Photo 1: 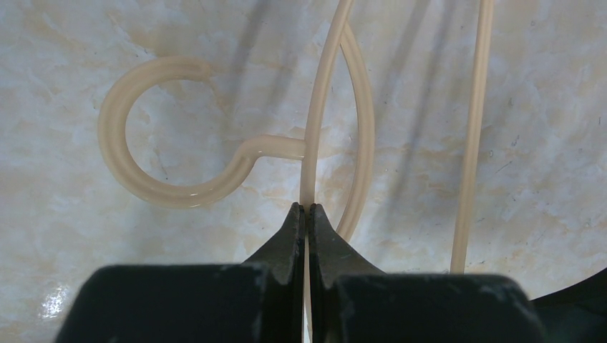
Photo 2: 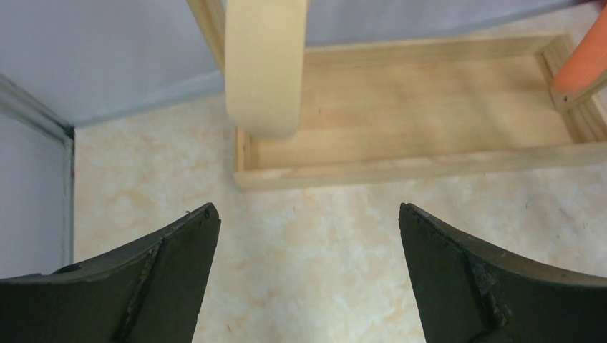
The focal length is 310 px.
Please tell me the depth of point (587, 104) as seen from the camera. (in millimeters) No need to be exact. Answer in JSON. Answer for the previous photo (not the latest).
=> {"answer_mm": 283}
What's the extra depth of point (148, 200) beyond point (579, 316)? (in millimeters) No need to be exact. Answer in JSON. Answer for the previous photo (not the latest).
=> {"answer_mm": 47}
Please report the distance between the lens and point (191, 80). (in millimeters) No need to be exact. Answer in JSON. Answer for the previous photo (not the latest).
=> {"answer_mm": 212}
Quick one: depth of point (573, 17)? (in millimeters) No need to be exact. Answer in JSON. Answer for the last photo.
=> {"answer_mm": 609}
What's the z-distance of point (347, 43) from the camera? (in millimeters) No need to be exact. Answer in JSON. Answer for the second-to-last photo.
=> {"answer_mm": 223}
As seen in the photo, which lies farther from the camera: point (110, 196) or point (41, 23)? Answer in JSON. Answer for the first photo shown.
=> {"answer": "point (110, 196)"}
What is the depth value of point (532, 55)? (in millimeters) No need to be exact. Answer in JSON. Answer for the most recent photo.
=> {"answer_mm": 566}
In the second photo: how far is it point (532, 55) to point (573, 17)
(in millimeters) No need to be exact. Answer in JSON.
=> {"answer_mm": 151}
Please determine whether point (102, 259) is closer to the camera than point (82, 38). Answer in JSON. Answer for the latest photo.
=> {"answer": true}
